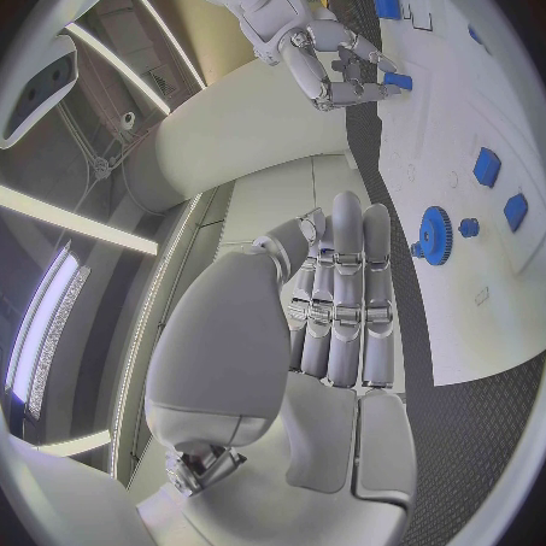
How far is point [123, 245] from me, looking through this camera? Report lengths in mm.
866 mm
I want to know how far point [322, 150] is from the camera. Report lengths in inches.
38.3 in
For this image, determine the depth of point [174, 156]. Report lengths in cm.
108.0 cm
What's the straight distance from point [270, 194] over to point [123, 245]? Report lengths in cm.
123.0 cm
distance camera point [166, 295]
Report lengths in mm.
1510 mm
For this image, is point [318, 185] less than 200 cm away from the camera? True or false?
True
